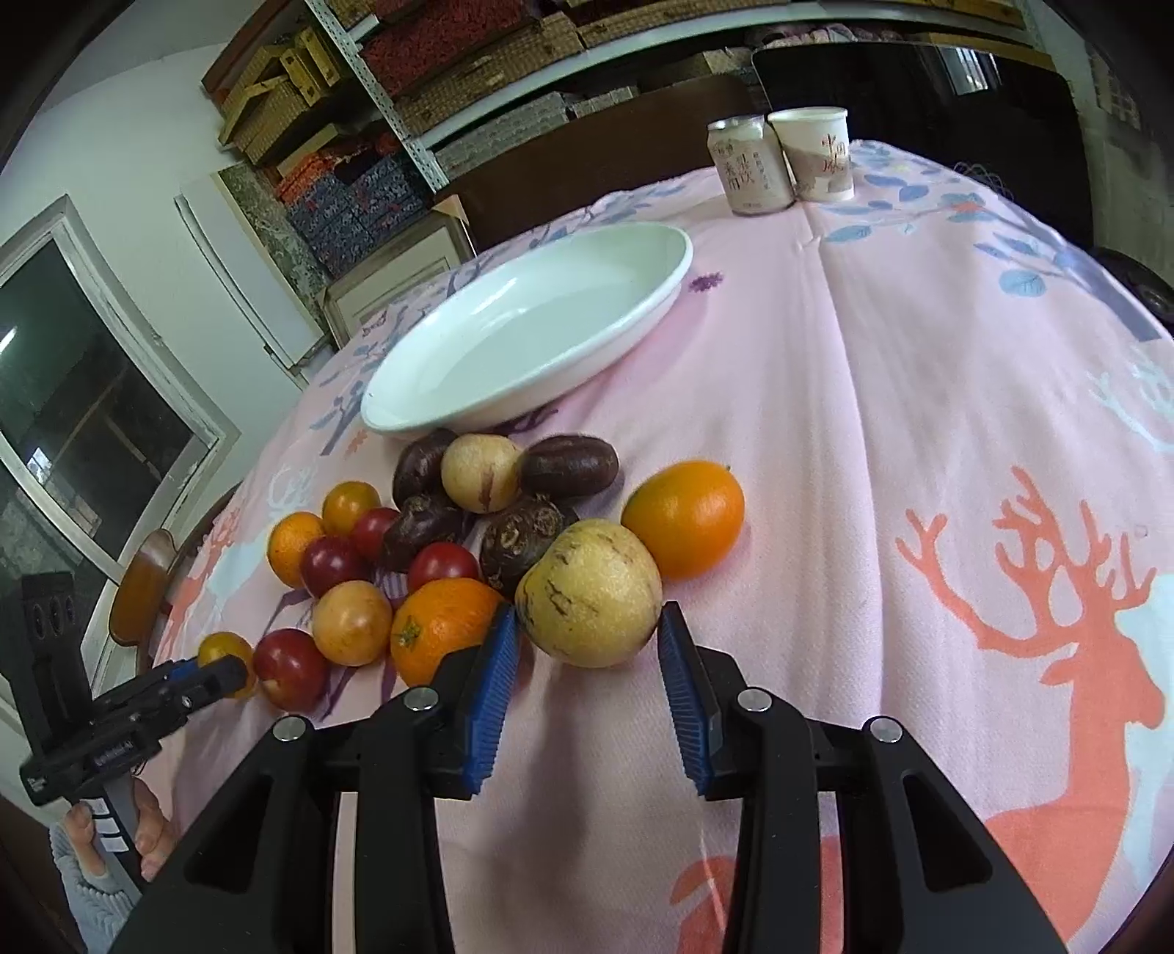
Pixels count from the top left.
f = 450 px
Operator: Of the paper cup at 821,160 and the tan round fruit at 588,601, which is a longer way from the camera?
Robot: the paper cup
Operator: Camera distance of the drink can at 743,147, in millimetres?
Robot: 276 mm
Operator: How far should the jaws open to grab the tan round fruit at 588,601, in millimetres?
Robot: 34 mm
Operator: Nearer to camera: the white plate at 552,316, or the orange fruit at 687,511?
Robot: the orange fruit
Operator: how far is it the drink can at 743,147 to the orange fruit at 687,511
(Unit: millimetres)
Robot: 347 mm
